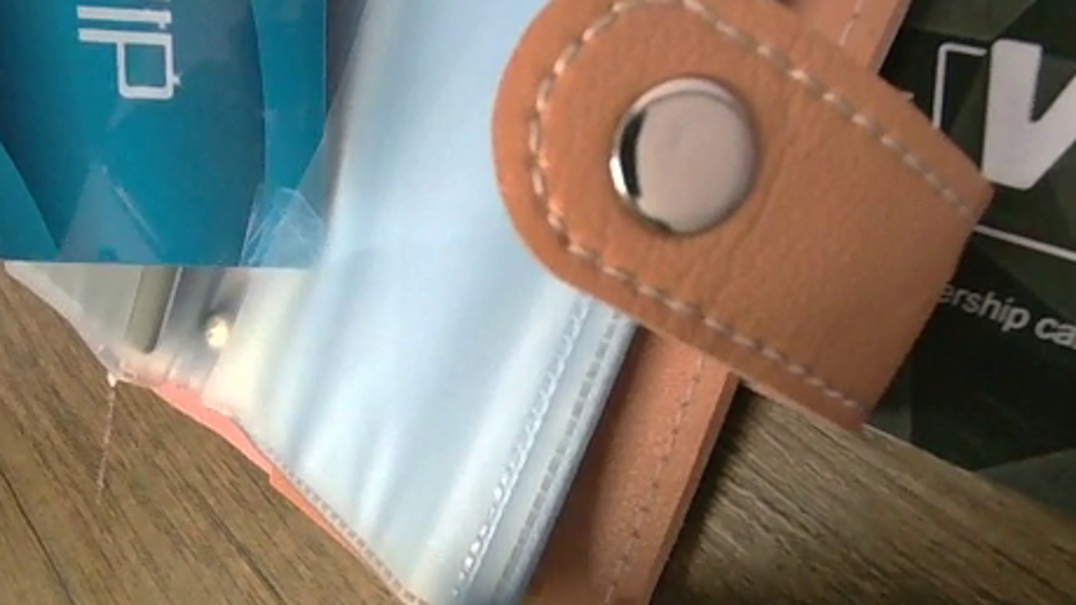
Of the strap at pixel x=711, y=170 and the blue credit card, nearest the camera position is the strap.
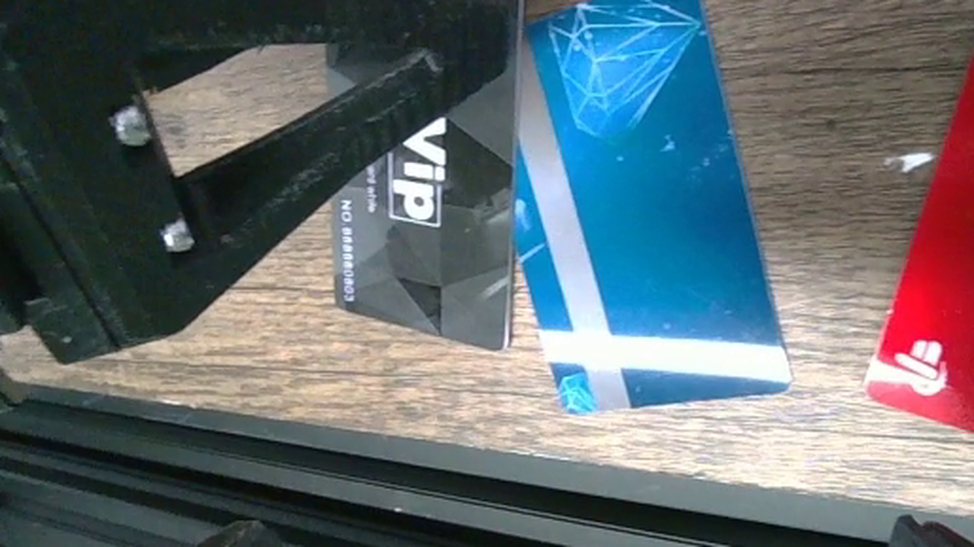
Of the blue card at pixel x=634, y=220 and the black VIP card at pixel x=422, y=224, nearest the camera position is the blue card.
